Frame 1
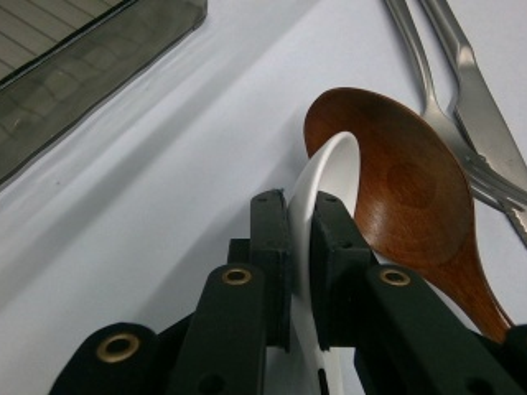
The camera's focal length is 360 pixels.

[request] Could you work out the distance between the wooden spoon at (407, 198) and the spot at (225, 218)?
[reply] Roughly 2.4 inches
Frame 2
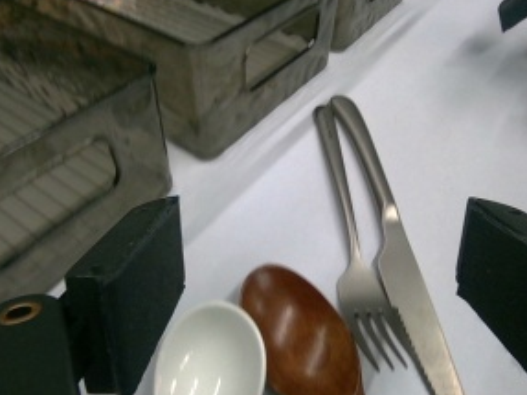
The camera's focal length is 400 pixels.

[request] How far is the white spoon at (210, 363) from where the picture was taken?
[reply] Roughly 6.6 inches
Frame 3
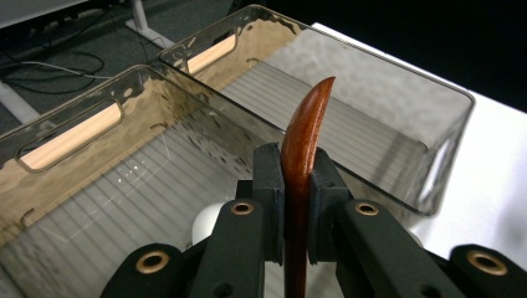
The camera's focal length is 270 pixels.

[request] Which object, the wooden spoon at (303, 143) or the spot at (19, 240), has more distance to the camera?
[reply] The spot at (19, 240)
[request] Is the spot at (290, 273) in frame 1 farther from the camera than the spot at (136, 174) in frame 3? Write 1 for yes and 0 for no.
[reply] 0
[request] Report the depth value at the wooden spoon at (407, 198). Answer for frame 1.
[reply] Roughly 4.2 inches
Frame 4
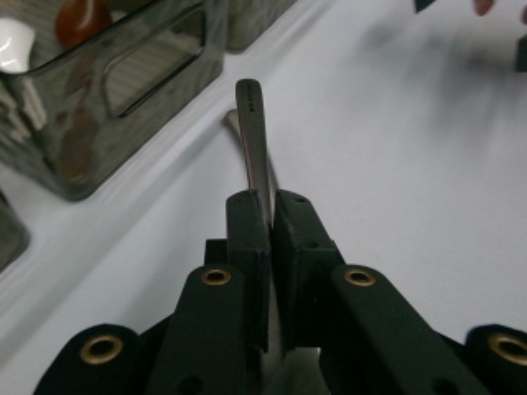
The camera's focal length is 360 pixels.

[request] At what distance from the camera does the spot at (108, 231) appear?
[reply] Roughly 6.9 inches
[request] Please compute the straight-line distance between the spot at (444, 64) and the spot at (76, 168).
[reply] Roughly 11.6 inches
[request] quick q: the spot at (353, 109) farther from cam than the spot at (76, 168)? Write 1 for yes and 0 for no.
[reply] 1
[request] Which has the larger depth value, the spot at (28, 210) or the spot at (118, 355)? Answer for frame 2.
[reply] The spot at (28, 210)
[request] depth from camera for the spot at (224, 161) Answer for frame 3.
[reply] Roughly 10.4 inches
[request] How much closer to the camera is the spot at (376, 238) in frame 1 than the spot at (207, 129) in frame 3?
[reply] 5.4 inches
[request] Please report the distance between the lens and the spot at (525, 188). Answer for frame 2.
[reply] Roughly 9.6 inches
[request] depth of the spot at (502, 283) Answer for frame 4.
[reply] Roughly 7.5 inches
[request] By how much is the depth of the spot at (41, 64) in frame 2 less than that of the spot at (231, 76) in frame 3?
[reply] 4.3 inches
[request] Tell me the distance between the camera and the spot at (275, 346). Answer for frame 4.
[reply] Roughly 3.3 inches
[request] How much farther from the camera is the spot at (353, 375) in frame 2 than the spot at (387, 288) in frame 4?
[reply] 3.5 inches
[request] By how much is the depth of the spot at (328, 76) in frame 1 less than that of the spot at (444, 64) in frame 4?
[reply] 5.7 inches
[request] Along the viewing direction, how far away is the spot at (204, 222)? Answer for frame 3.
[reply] Roughly 8.7 inches
